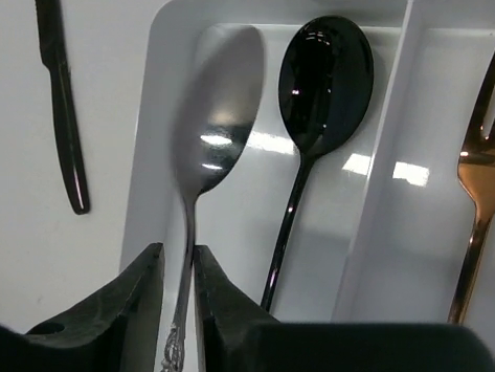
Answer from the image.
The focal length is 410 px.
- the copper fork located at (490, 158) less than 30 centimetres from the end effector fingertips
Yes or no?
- Yes
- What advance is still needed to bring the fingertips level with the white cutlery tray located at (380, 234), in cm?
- 1.7 centimetres
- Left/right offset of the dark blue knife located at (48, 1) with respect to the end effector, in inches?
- Left 3.5 inches
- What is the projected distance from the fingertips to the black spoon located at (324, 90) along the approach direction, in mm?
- 51 millimetres
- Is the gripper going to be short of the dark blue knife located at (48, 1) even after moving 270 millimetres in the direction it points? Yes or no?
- No
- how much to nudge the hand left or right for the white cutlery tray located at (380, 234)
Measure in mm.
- Right 83 millimetres
